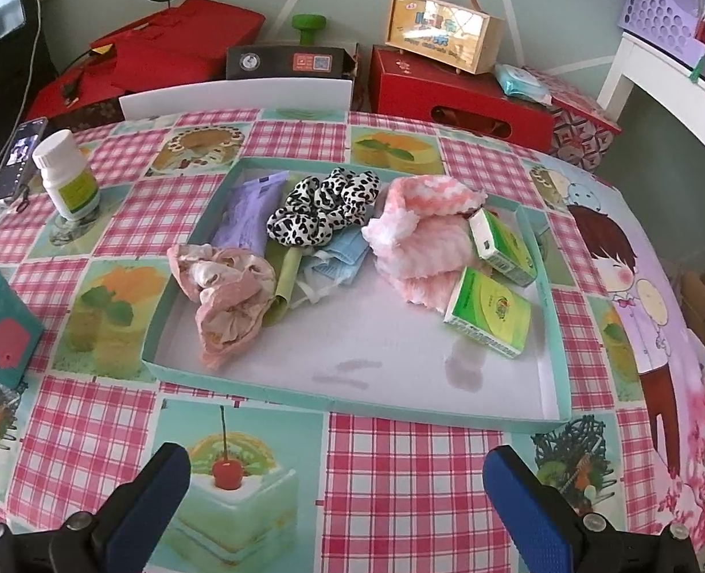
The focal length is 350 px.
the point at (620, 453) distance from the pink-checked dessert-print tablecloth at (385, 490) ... 8.1 inches.
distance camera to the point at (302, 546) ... 6.2 inches.
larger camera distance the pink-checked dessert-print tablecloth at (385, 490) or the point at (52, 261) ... The point at (52, 261).
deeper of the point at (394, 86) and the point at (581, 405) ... The point at (394, 86).
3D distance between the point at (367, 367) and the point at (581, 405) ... 7.1 inches.
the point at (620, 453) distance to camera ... 8.1 inches.
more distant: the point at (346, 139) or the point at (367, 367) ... The point at (346, 139).
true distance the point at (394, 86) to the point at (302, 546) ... 23.6 inches.
